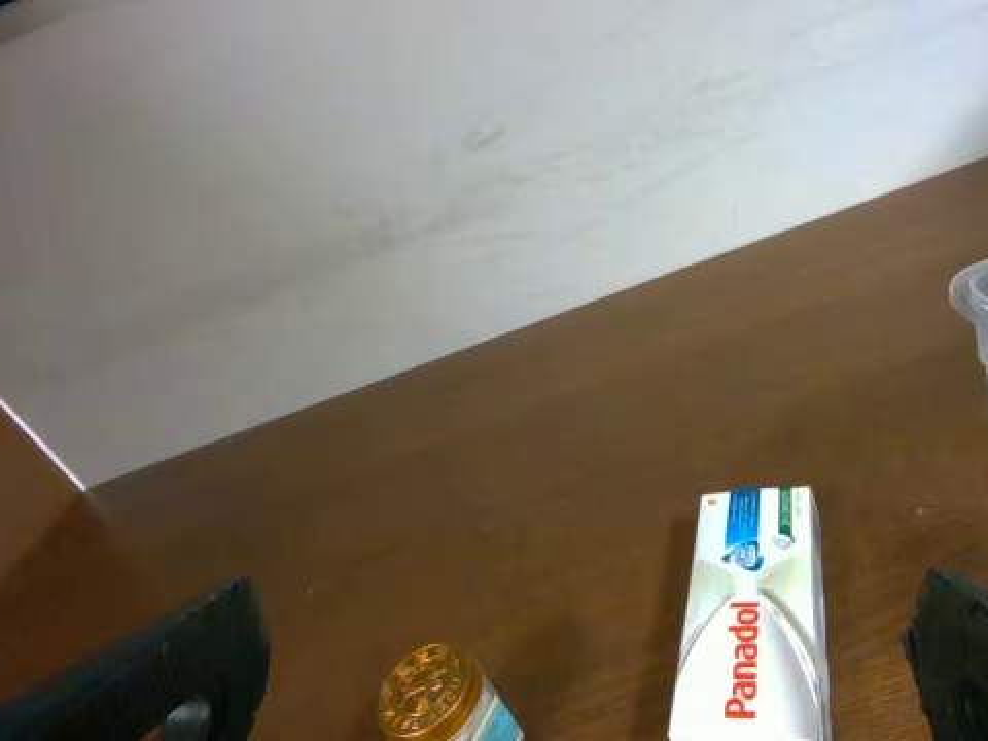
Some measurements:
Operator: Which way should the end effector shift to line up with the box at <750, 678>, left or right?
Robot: right
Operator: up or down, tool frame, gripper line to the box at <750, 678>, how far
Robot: down by 12.7 centimeters
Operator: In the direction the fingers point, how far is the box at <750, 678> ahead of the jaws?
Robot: 9.2 centimeters
